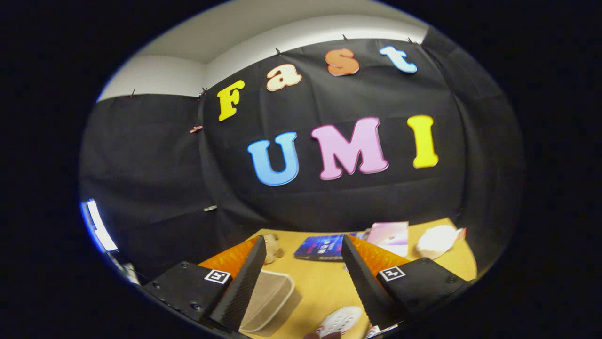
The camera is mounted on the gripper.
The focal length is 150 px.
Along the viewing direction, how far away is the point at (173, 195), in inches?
31.5 inches
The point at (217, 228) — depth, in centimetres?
102.4 centimetres
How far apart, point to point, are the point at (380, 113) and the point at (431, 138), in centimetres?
32.2 centimetres
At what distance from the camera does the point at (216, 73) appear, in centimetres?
117.6 centimetres
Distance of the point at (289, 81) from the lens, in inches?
31.8 inches
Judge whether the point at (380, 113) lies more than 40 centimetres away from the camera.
yes
